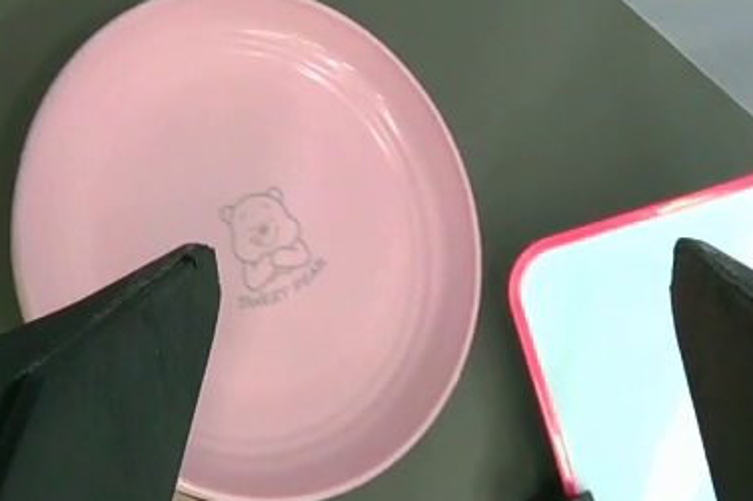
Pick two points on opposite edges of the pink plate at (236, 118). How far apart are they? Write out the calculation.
Real size: about 19.5 cm
Edge pixels: (83, 49), (428, 424)
Size in pixels = sqrt((428 - 83)^2 + (424 - 49)^2) = 510 px
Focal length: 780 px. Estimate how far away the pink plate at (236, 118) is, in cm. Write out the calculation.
Distance from the camera = focal length * real size / size in pixels = 780 * 19.5 / 510 = 29.8 cm
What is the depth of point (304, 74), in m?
0.343
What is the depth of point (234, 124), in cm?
31.7
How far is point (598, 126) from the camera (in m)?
0.497
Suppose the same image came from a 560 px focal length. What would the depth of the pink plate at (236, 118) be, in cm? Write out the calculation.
Distance from the camera = focal length * real size / size in pixels = 560 * 19.5 / 510 = 21.4 cm
